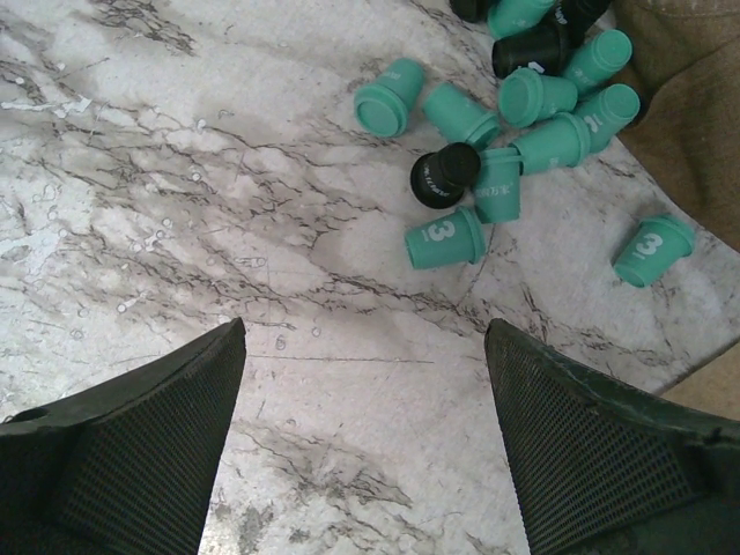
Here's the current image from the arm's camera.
Measured left/right from the fingertips, the brown cloth near (682, 69) sits 19 centimeters to the right.
The gripper's remaining advance to be level with the brown cloth near (682, 69) is 19 centimeters.
